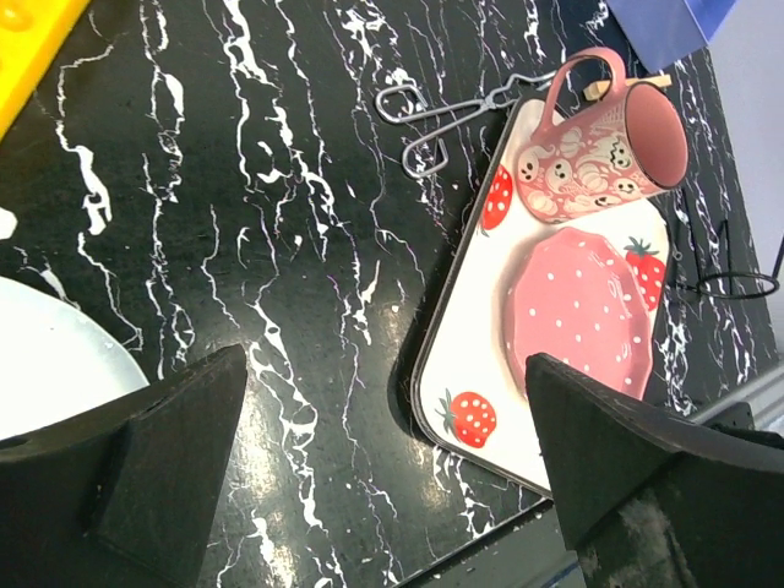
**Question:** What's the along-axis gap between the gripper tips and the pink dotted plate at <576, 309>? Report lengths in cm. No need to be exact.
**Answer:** Along the tool axis, the pink dotted plate at <576, 309> sits beyond the tool tip by 21 centimeters.

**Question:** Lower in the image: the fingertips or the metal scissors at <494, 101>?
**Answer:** The fingertips are lower in the image.

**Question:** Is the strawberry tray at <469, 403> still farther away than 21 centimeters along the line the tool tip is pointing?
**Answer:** No.

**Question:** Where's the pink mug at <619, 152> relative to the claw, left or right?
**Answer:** Compared with the jaws, the pink mug at <619, 152> is off to the right.

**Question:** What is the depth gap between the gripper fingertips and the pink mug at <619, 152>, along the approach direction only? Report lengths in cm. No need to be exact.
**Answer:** Moving straight along its axis, the tool tip reaches the level of the pink mug at <619, 152> after 23 centimeters.

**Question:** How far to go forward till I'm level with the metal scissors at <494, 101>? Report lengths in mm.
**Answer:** The remaining forward travel before the fingers are even with the metal scissors at <494, 101> is 357 millimeters.

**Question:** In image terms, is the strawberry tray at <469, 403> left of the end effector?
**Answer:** No.

